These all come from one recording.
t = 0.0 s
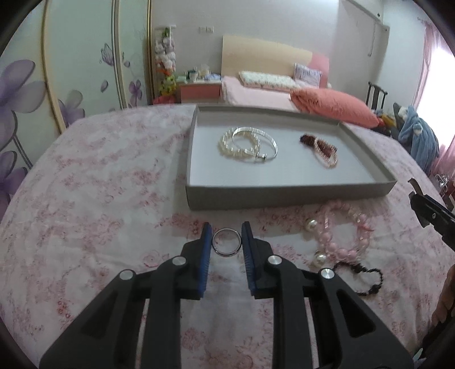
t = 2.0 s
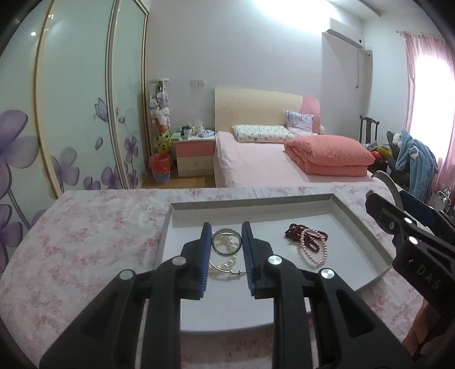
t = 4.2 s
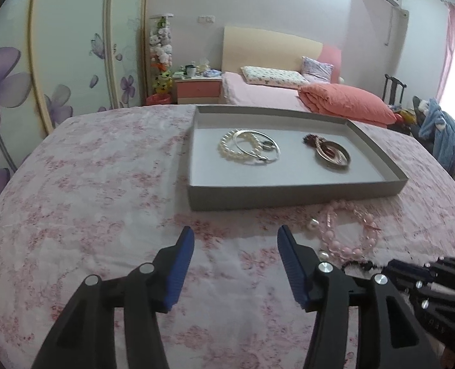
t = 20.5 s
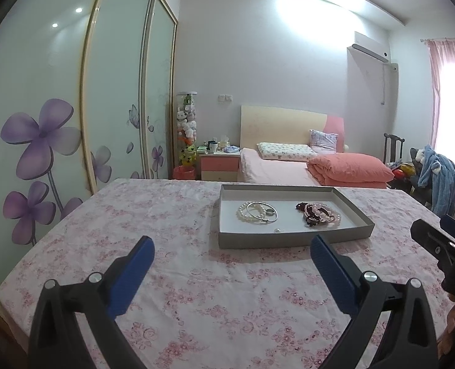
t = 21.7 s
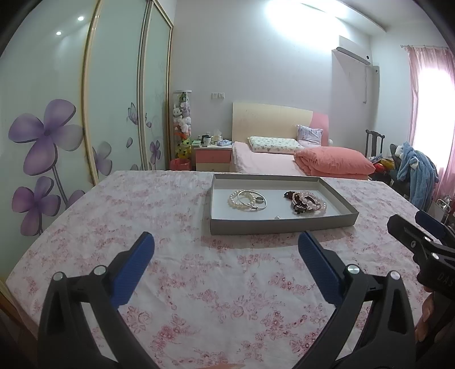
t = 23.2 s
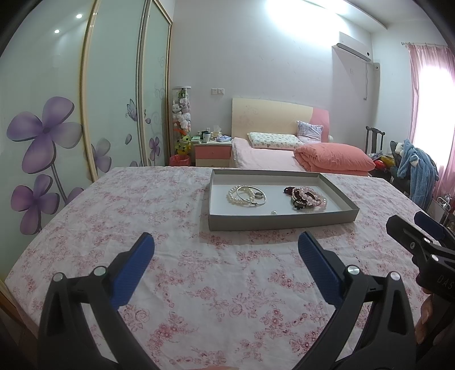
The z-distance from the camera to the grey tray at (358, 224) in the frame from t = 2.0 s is 0.243 m.
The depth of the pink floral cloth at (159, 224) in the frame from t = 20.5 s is 0.367 m.
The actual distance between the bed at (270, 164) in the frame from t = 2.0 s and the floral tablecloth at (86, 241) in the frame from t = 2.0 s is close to 1.271 m.
